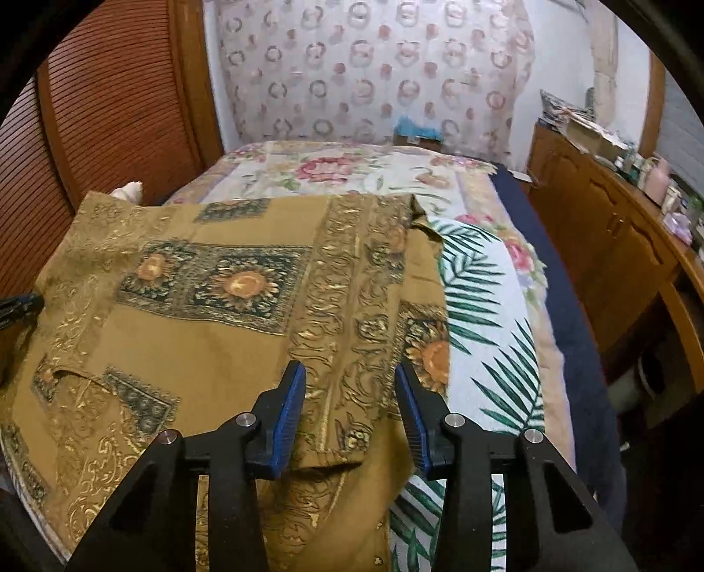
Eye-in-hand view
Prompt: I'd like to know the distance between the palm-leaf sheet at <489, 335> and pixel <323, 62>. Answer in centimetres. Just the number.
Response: 205.3

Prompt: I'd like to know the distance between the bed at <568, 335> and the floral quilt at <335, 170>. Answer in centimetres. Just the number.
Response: 106.0

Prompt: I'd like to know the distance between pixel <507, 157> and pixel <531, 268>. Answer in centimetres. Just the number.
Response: 151.4

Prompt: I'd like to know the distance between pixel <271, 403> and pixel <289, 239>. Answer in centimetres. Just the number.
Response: 21.3

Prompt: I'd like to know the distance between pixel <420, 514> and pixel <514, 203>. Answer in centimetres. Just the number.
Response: 118.5

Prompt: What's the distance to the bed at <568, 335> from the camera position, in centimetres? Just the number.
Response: 54.2

